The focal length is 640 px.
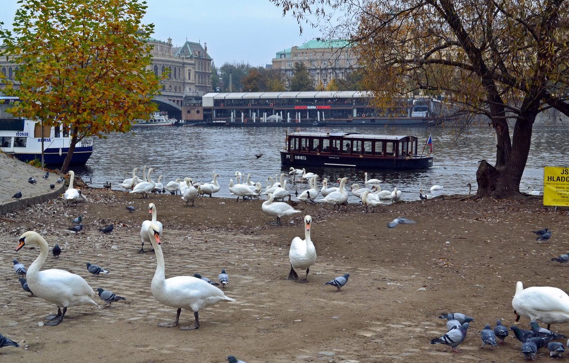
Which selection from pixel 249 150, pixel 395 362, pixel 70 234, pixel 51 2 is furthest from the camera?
pixel 249 150

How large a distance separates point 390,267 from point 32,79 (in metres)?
16.0

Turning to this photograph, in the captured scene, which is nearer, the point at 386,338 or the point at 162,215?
the point at 386,338

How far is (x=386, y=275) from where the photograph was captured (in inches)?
401

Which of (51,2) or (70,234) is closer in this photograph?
(70,234)

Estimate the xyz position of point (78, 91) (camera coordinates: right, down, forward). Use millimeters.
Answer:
(-7171, -3129, 22349)

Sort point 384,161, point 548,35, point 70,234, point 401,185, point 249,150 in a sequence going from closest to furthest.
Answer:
point 70,234, point 548,35, point 401,185, point 384,161, point 249,150

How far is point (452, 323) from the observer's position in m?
6.53

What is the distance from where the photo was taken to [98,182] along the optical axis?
37339 mm

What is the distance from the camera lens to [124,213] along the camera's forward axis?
53.6 ft

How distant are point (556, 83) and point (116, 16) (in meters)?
14.7

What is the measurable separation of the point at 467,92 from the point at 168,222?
8.20m

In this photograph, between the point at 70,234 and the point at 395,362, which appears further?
the point at 70,234

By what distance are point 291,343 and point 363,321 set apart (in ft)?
4.05

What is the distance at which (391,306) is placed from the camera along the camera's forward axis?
8.15 m

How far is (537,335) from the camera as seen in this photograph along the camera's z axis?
259 inches

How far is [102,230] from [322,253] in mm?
4654

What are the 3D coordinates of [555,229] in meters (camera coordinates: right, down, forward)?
(5.84, 1.03, 13.78)

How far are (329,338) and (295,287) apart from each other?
2.51m

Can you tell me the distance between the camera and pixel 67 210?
16.3 m

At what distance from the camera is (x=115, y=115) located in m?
23.0

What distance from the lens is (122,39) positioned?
22.6 m

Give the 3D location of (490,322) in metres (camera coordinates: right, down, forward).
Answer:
(2.41, 1.66, 7.50)
